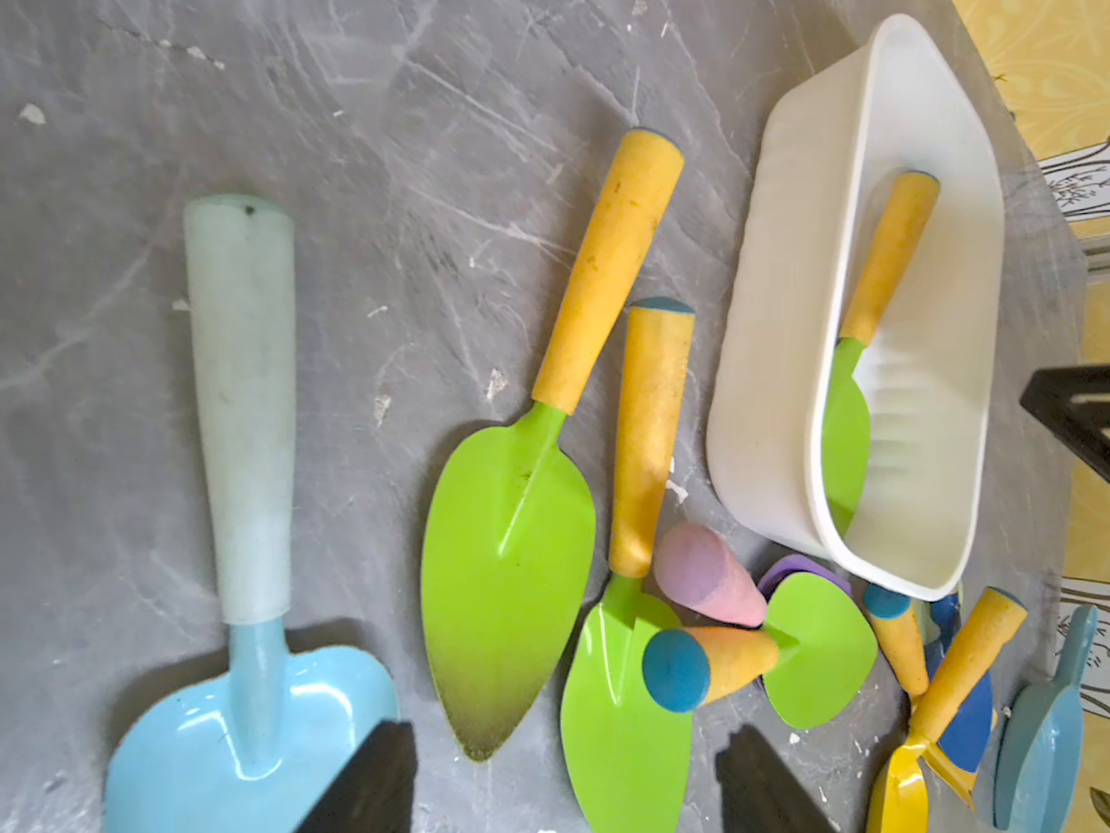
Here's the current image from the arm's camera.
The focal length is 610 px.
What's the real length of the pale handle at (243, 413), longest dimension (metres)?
0.103m
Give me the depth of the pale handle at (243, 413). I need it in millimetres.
155mm
